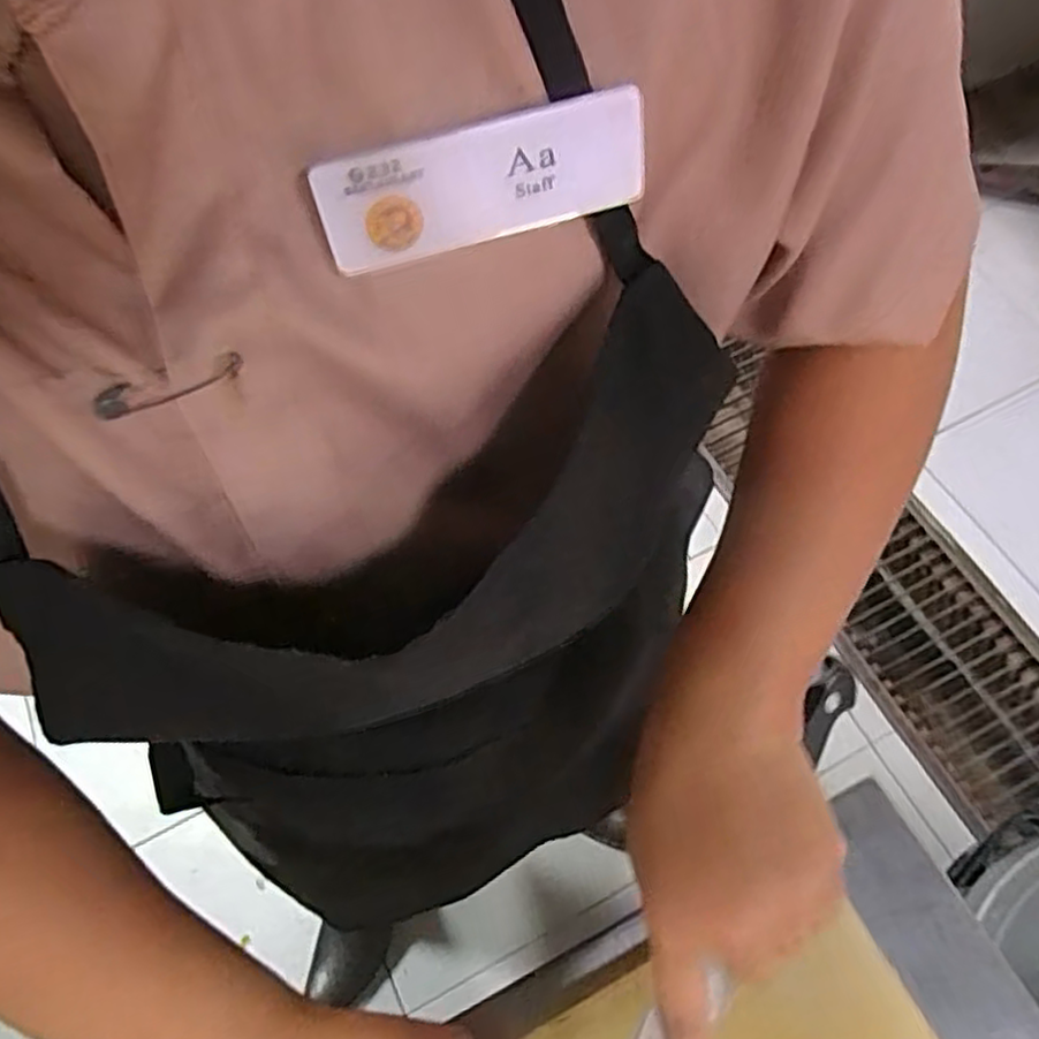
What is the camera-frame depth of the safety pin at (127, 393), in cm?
18.7
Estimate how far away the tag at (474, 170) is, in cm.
17.8
